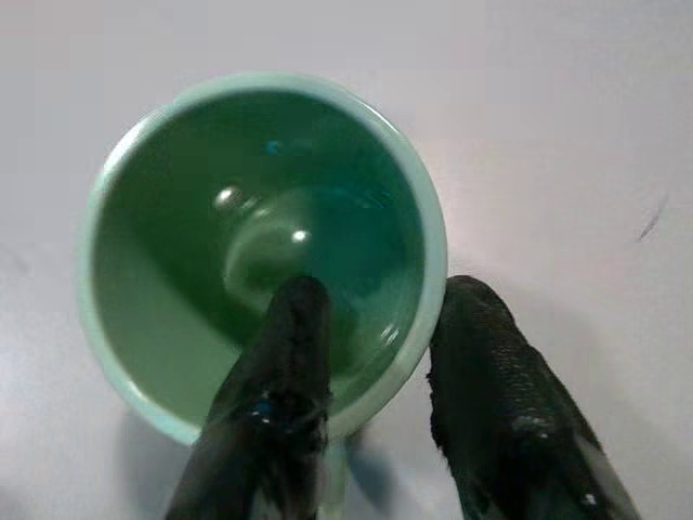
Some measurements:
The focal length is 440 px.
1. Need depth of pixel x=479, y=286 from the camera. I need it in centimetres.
9.1 centimetres.
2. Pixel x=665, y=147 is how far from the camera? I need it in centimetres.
Its depth is about 20.9 centimetres.
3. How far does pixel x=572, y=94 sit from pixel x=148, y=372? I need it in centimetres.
It comes to 22.2 centimetres.
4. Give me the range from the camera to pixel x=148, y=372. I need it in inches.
Pixel x=148, y=372 sits about 4.4 inches away.
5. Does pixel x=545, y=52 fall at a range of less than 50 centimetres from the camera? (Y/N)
Y
